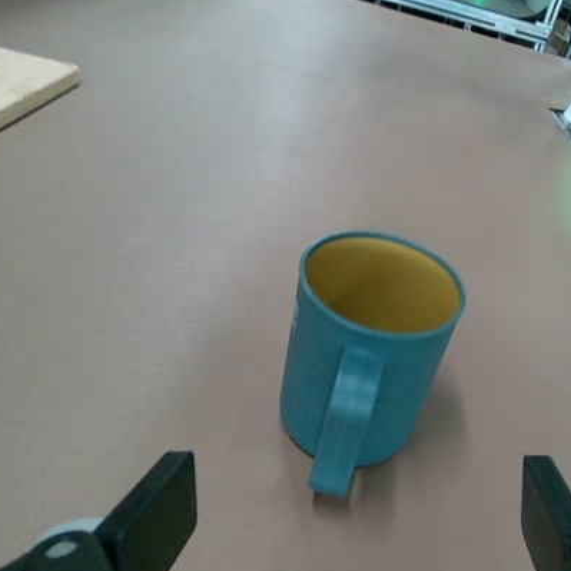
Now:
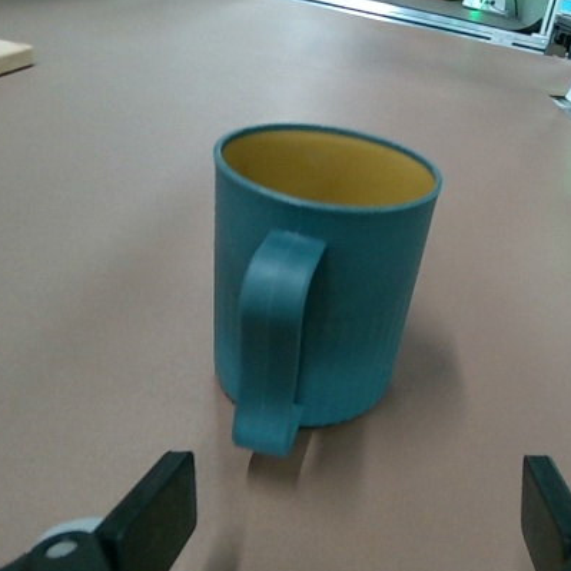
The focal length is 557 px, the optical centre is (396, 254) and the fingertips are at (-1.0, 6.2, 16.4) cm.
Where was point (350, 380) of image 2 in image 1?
[388, 436]
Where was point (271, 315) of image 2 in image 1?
[349, 416]
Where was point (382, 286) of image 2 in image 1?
[418, 378]
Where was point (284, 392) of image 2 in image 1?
[349, 458]
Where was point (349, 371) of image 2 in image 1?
[388, 431]
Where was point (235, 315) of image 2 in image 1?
[315, 402]
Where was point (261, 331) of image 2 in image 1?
[341, 424]
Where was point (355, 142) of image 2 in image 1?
[400, 249]
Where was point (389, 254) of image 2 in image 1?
[426, 358]
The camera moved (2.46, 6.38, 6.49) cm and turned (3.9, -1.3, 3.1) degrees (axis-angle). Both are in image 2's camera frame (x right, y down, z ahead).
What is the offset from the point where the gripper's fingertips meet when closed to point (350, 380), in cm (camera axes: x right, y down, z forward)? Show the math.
In image 1: (388, 436)
Lens distortion: small
Corrected for the turn = (388, 436) rotated by (-3.9, 1.3, -3.1) degrees = (412, 479)
Shift in y = 479 - 380 = 99 px
Pixels from centre = 479 - 254 = 225 px
Depth = (focal length × move down - pixels from centre × move ahead) / shift = (557 × 6.38 - 225 × 6.49) / 99 = (3553.66 - 1460.25) / 99 = 2093.41 / 99 = 21.1 cm
Right of the camera = (x - centre x) × depth / focal length = (350 - 396) × 21.1 / 557 = -1.7 cm
Down from the camera = (y - centre y) × depth / focal length = (380 - 254) × 21.1 / 557 = 4.8 cm
Offset = (right, down, depth) - fingertips = (-1.7, 4.8, 21.1) - (-1.0, 6.2, 16.4) = (-0.7, -1.4, 4.7) cm
Is that point where the fingertips would close? no
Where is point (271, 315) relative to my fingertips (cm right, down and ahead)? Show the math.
In image 1: (349, 416)
Lens distortion: small
Corrected for the turn = (349, 416) rotated by (-3.9, 1.3, -3.1) degrees = (371, 460)
Shift in y = 460 - 315 = 145 px
Pixels from centre = 460 - 254 = 206 px
Depth = (focal length × move down - pixels from centre × move ahead) / shift = (557 × 6.38 - 206 × 6.49) / 145 = (3553.66 - 1336.94) / 145 = 2216.72 / 145 = 15.3 cm
Right of the camera = (x - centre x) × depth / focal length = (271 - 396) × 15.3 / 557 = -3.4 cm
Down from the camera = (y - centre y) × depth / focal length = (315 - 254) × 15.3 / 557 = 1.7 cm
Offset = (right, down, depth) - fingertips = (-3.4, 1.7, 15.3) - (-1.0, 6.2, 16.4) = (-2.4, -4.5, -1.1) cm
Is that point where the fingertips would close? no
